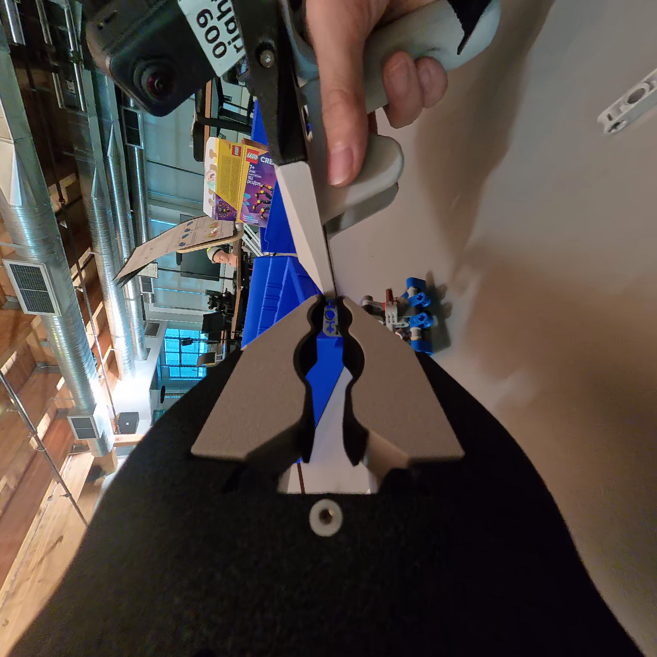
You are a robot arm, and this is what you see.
dist the grey table at (533, 248) to the loose white beam at (629, 103)?
A) 0.06 m
B) 0.09 m
A
Check which of the grey table at (533, 248) and the point at (216, 549) is farther from the camera.
A) the grey table at (533, 248)
B) the point at (216, 549)
A
Find the depth of the loose white beam at (629, 103).
A) 0.04 m
B) 0.11 m
C) 0.06 m
D) 0.02 m
B
In terms of distance to the camera, which is greater: the point at (55, 486) or the point at (10, 531)?
A) the point at (55, 486)
B) the point at (10, 531)
A
Is it the point at (476, 157) or the point at (565, 502) that's farther from the camera?
A) the point at (476, 157)
B) the point at (565, 502)
A
Find the distance between the point at (150, 90) and the camera.
A) 0.29 m
B) 0.16 m
B
camera to the point at (67, 219) distance pls
A) 7.66 m
B) 2.28 m
C) 1.25 m
D) 4.18 m
D
